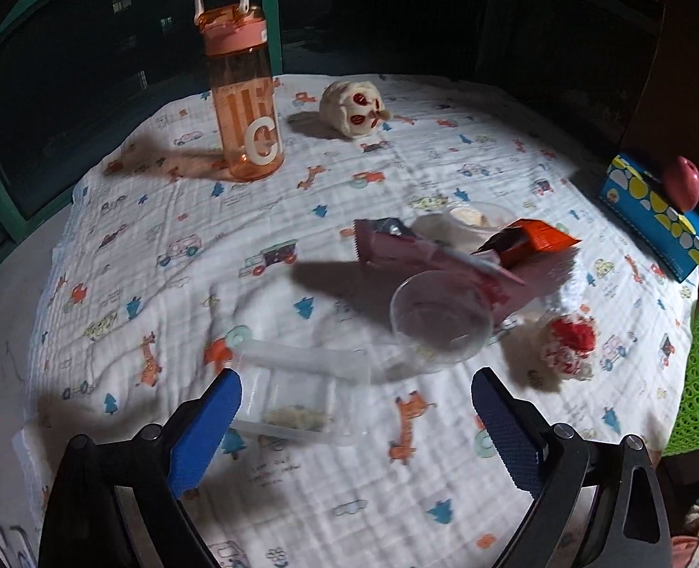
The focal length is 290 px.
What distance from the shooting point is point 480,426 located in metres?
0.171

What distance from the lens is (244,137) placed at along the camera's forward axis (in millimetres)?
277

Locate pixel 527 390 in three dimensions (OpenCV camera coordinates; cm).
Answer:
(13.5, 8.1, 18.4)

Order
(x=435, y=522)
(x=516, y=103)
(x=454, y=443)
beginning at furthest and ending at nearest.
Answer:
1. (x=516, y=103)
2. (x=454, y=443)
3. (x=435, y=522)

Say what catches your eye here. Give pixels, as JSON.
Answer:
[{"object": "clear tray", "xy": [288, 404]}]

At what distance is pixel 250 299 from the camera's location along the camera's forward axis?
23.0 cm

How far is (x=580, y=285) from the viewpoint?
0.154m

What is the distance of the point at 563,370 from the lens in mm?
164

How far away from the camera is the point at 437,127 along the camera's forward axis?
1.395ft

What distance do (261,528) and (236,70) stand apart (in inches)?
14.89

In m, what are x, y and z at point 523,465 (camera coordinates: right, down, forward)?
(0.050, 0.053, 0.062)

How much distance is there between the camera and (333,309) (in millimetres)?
227

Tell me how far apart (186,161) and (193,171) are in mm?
44

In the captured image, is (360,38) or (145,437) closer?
(145,437)

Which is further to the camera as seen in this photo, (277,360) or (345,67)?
(345,67)

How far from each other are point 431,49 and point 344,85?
1.368 ft

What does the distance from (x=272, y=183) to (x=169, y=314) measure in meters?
0.189

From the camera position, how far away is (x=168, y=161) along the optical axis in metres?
0.371
